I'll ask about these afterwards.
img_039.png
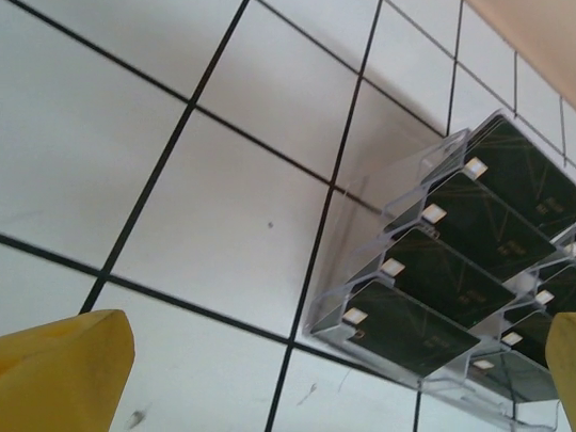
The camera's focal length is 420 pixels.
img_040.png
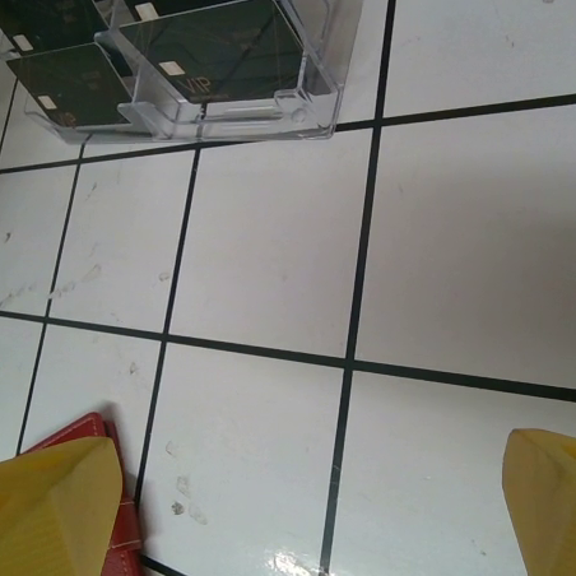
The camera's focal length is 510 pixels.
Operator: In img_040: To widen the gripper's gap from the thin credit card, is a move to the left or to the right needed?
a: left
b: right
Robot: b: right
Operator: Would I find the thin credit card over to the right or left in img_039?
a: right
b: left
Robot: a: right
